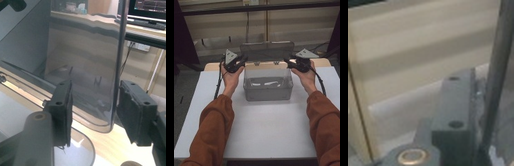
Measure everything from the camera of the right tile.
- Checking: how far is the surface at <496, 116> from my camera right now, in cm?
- approx. 10.2cm
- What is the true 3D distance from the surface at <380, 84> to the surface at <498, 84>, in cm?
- approx. 133.9cm
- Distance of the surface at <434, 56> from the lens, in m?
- approx. 1.488m
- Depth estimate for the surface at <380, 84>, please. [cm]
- approx. 142.0cm
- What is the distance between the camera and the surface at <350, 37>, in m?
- approx. 1.299m
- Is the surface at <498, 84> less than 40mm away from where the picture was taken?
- no
